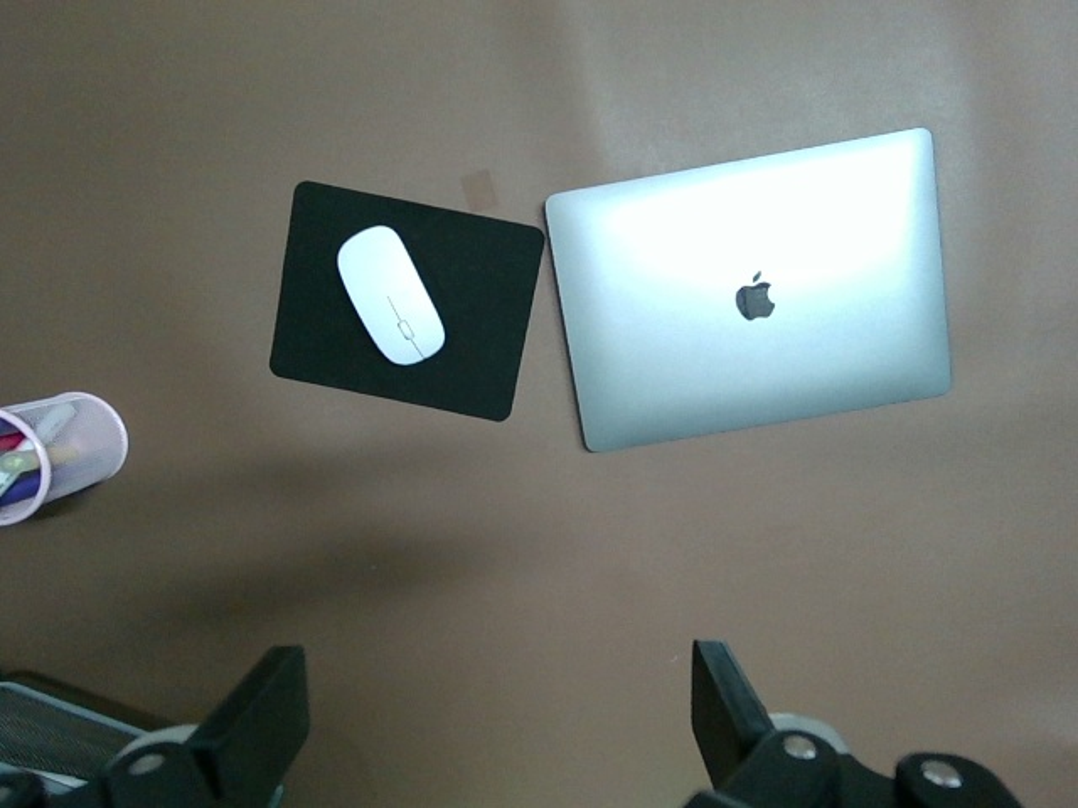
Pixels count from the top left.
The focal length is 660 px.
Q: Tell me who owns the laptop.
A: I can't tell who owns the laptop from the photo.
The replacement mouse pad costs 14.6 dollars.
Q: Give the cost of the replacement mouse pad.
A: The replacement mouse pad costs 14.6 dollars.
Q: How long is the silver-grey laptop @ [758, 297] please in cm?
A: 30.1 cm
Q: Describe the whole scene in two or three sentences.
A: A closed silver laptop lies on a plain brown surface, next to a black mouse pad with a white mouse on it. At the left edge, a pale mesh cup holding pens lies on its side. Two black gripper fingers reach in from the bottom, and a dark mesh object is partly visible in the lower left corner.
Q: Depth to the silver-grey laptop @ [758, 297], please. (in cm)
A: 52.0 cm
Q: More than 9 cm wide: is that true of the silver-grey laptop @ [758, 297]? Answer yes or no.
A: yes
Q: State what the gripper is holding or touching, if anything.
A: Nothing that can be seen.
